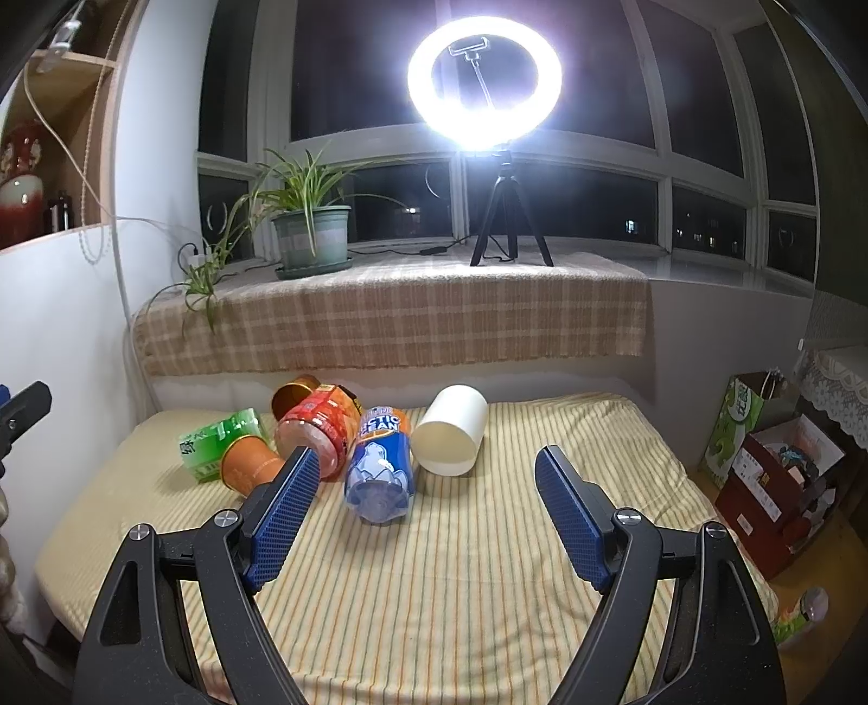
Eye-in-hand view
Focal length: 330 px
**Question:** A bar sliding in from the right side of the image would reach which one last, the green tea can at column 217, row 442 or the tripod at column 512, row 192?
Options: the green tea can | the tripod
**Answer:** the green tea can

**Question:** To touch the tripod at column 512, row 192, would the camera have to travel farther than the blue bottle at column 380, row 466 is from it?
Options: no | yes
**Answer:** yes

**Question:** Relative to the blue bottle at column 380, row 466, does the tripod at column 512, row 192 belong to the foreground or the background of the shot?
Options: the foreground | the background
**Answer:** the background

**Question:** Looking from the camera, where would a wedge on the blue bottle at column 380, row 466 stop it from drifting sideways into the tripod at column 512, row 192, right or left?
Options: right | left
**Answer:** right

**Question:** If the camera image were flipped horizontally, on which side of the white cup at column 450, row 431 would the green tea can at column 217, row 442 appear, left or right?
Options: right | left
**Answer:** right

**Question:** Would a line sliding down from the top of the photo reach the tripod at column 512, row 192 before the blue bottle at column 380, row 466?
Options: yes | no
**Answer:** yes

